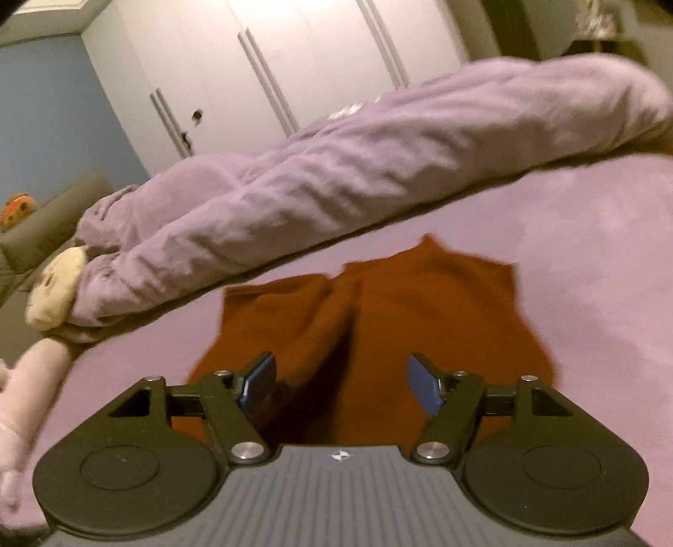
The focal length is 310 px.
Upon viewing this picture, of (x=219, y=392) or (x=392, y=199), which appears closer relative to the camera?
(x=219, y=392)

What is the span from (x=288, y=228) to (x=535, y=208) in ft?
1.165

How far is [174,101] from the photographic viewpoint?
71.06 inches

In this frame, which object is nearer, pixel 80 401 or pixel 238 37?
pixel 80 401

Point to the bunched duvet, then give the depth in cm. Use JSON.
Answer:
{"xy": [336, 168], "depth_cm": 45.5}

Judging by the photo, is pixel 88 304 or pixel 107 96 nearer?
pixel 88 304

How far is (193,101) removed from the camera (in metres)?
1.815

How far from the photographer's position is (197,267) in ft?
1.771

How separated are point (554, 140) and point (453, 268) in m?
0.284

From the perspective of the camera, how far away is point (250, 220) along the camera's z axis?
0.487 meters

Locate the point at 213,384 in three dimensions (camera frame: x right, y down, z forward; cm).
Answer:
(-3.8, 3.0, 8.6)

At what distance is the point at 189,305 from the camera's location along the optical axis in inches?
21.99

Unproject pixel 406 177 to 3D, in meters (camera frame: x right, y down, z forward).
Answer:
(0.094, -0.151, 0.422)

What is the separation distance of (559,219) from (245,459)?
14.73 inches

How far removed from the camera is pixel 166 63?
1.614 m

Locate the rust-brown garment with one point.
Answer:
(378, 328)

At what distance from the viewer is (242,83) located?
1.756 metres

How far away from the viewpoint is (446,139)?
0.391m

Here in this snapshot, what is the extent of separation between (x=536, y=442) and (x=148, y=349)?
600 mm
